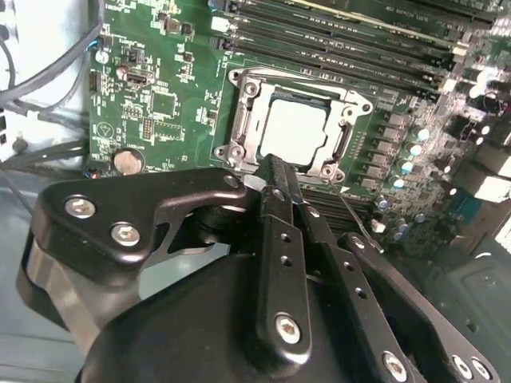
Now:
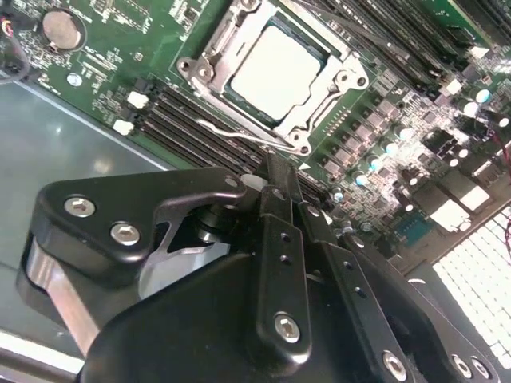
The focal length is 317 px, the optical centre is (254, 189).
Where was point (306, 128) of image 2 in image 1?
[334, 161]
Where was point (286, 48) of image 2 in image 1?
[293, 110]
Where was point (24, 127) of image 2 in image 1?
hidden
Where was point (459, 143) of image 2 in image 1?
[479, 120]
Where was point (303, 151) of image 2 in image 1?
[338, 178]
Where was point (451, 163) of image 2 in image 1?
[477, 142]
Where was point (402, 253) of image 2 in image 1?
[463, 231]
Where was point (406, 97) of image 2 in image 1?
[411, 103]
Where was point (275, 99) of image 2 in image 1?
[299, 149]
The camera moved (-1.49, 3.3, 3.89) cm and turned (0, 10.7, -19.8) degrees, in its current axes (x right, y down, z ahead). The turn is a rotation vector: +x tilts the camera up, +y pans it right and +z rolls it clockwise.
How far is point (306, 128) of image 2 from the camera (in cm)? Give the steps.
Same point in image 1: (334, 161)
Lens distortion: small
Without the rotation = (334, 161) rotated by (0, -10.7, 19.8) degrees = (279, 180)
Disparity in y = 180 - 128 = 52 px
Pixels from centre = 180 - 189 = -9 px
Depth = (focal length * move down - pixels from centre * move ahead) / disparity = (317 * 3.3 - (-9) * 3.89) / 52 = (1046.1 - (-35.01)) / 52 = 1081.11 / 52 = 20.8 cm
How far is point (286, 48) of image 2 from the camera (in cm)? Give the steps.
Same point in image 1: (293, 110)
Lens distortion: small
Without the rotation = (293, 110) rotated by (0, -10.7, 19.8) degrees = (259, 119)
Disparity in y = 119 - 48 = 71 px
Pixels from centre = 119 - 189 = -70 px
Depth = (focal length * move down - pixels from centre * move ahead) / disparity = (317 * 3.3 - (-70) * 3.89) / 71 = (1046.1 - (-272.3)) / 71 = 1318.4 / 71 = 18.6 cm
